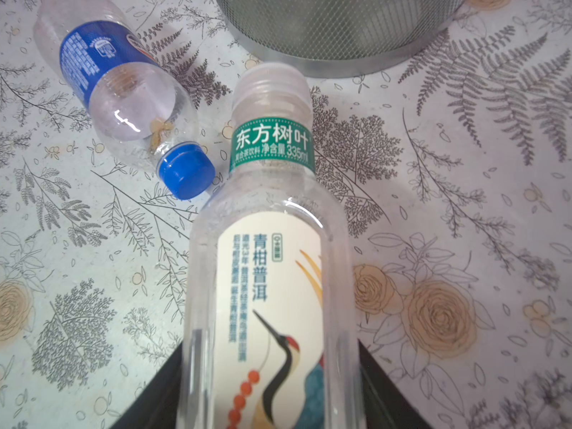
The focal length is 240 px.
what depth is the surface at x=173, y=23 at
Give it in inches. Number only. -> 8.3
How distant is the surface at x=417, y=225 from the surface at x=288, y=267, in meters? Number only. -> 0.121
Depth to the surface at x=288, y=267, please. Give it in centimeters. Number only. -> 7.0
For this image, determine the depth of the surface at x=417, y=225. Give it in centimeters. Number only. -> 15.9
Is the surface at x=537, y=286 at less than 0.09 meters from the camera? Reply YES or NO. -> NO.
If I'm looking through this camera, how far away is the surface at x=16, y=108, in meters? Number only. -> 0.201
